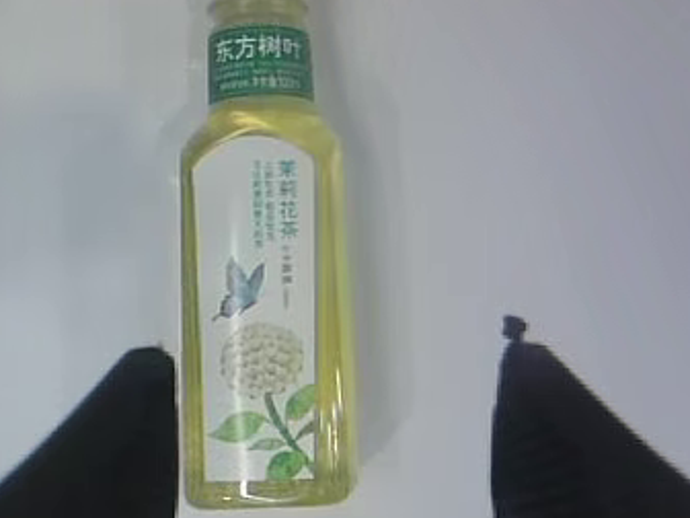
### what's the side-to-side gap from the fingers to the bottle
A: right by 0.02 metres B: left by 0.02 metres
B

### The green label left of the gripper?
A: Yes B: No
A

### Along the approach direction, how far is the green label past the fingertips?
A: 0.52 metres B: 0.27 metres C: 0.14 metres
B

